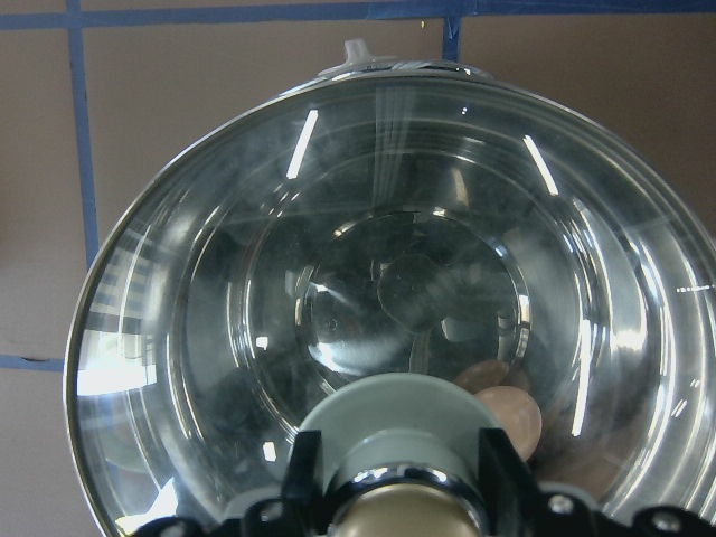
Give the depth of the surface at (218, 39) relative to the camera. 32.4 centimetres
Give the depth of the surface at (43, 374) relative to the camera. 38.0 centimetres
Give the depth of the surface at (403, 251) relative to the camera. 27.5 centimetres
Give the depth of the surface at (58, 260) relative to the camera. 36.3 centimetres
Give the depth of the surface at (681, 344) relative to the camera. 18.7 centimetres
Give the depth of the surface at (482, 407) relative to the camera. 15.5 centimetres
